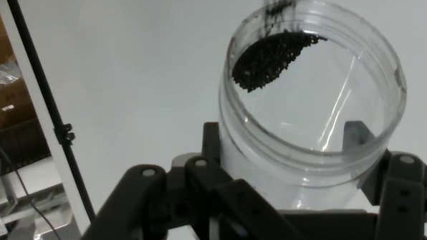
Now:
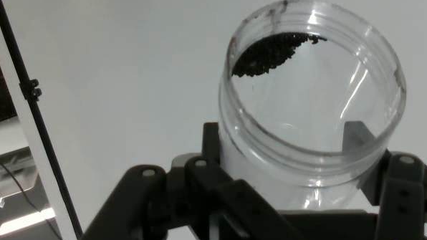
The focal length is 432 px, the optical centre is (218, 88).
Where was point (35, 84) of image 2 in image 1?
[68, 129]
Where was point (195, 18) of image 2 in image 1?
[221, 54]
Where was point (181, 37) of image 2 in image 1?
[208, 73]
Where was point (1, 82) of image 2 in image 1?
[36, 124]
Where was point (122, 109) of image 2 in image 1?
[153, 147]
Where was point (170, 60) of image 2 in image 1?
[199, 96]
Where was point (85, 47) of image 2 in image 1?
[115, 88]
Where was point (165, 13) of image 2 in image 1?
[192, 50]
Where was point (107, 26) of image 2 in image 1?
[135, 65]
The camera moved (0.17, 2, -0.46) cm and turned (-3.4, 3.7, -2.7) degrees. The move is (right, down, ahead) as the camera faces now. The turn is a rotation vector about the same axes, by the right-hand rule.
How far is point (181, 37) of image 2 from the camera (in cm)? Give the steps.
In image 1: (208, 73)
Lens distortion: small
Corrected for the turn = (208, 73) rotated by (3.4, -3.7, 2.7) degrees = (181, 46)
Parallax in y = 46 - 37 = 9 px, too small to triangulate
Depth by eye ≈ 101.6 cm
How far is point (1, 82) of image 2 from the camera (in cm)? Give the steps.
In image 1: (36, 124)
Lens distortion: small
Corrected for the turn = (36, 124) rotated by (3.4, -3.7, 2.7) degrees = (2, 89)
Parallax in y = 89 - 82 = 7 px, too small to triangulate
Depth by eye ≈ 168.2 cm
